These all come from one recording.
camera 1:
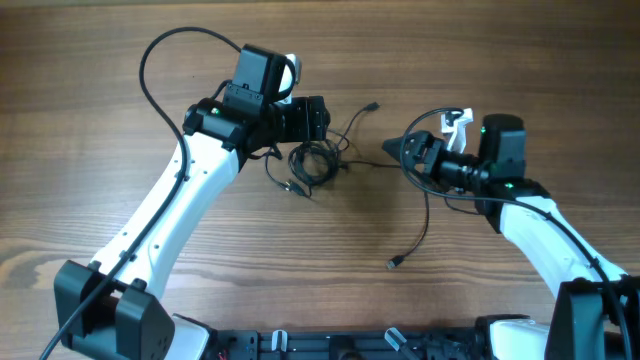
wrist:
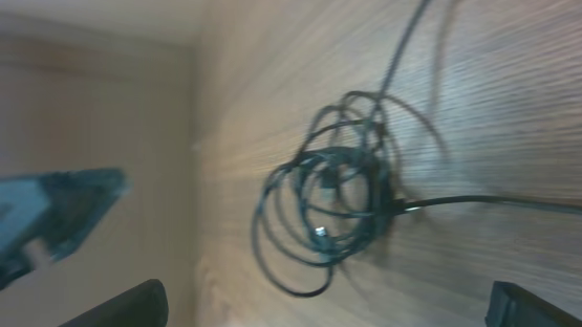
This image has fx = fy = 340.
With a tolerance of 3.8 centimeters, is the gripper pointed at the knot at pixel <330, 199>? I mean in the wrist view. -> No
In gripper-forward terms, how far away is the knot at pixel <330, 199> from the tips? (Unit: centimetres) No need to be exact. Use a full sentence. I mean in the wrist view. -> Ignoring sideways offset, the knot at pixel <330, 199> is ahead of the fingertips along the gripper's axis by 20 centimeters.
